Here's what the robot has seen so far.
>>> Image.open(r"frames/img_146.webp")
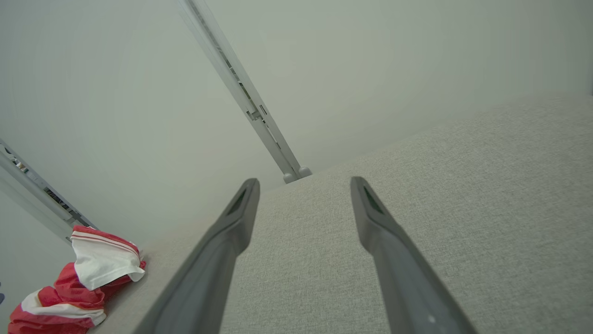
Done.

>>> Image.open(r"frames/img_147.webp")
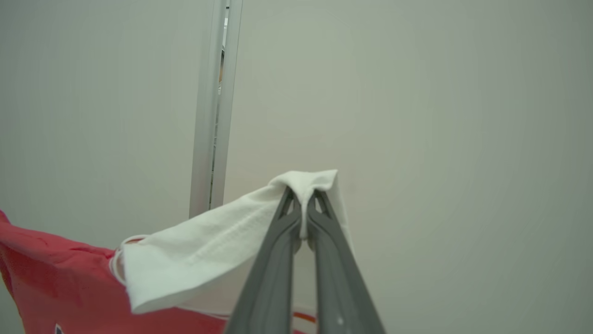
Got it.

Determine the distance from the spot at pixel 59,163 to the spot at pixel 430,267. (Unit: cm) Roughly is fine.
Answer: 90 centimeters
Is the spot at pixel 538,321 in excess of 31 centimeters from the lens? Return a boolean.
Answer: true
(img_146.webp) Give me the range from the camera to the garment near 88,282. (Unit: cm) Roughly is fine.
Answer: 40 centimeters
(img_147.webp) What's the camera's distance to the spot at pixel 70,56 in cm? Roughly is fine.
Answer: 51 centimeters
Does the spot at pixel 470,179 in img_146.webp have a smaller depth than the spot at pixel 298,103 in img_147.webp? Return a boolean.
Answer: true
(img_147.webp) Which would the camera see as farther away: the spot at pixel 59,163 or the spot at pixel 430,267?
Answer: the spot at pixel 59,163
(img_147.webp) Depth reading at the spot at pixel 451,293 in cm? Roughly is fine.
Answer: 44 centimeters
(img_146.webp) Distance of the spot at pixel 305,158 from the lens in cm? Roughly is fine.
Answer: 83 centimeters
